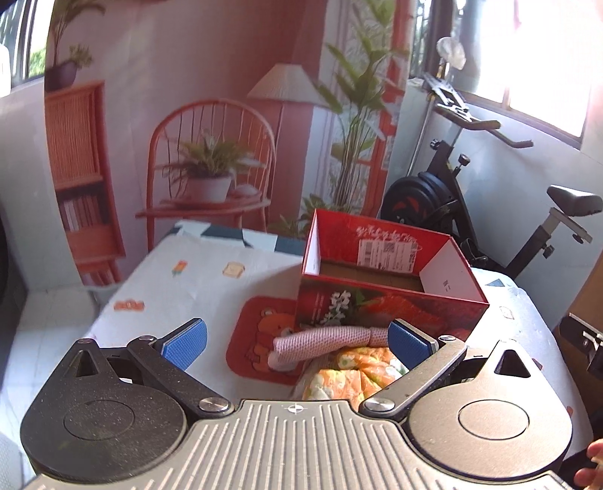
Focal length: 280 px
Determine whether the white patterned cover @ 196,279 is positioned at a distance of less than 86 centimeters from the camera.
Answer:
Yep.
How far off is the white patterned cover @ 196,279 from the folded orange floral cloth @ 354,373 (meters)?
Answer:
0.369
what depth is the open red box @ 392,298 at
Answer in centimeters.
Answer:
38.3
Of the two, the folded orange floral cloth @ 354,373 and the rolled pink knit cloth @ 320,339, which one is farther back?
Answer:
rolled pink knit cloth
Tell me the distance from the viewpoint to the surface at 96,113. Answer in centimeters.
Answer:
57.4
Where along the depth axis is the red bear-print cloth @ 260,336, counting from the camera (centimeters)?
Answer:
44.7
